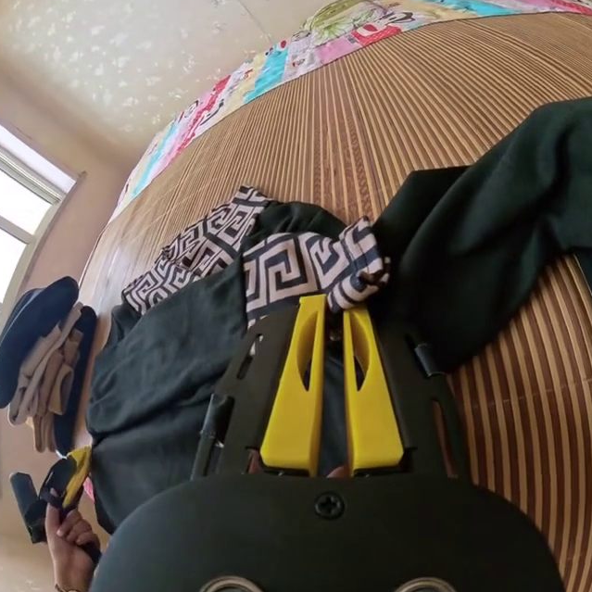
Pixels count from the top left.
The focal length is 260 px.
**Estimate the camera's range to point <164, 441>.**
28.1 cm

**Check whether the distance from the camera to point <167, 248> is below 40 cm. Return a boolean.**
false

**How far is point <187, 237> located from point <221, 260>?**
15.9 cm

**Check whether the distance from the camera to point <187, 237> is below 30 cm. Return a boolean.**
false

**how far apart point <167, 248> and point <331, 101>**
44.7 cm

